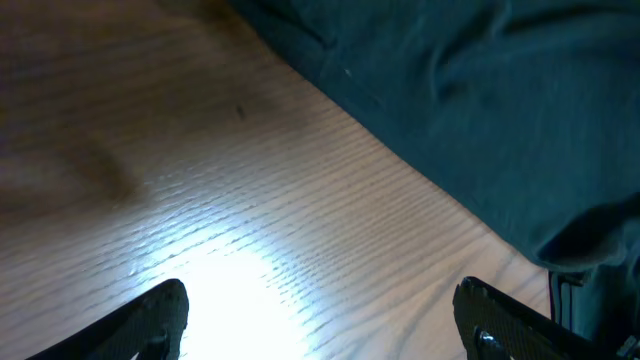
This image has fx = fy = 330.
How far sideways must you move the gripper to be aligned with the black fabric at [490, 84] (cm)? Roughly is fine. Digits only. Use signs: + is right.
Answer: 11
Does pointing the jaws straight at the black fabric at [490, 84] require an upward or a downward shift in the gripper camera image?
Answer: up
What forward distance along the gripper's axis separates the fingertips from the black fabric at [490, 84] (cm)? Roughly is fine. Digits only.
Answer: 14
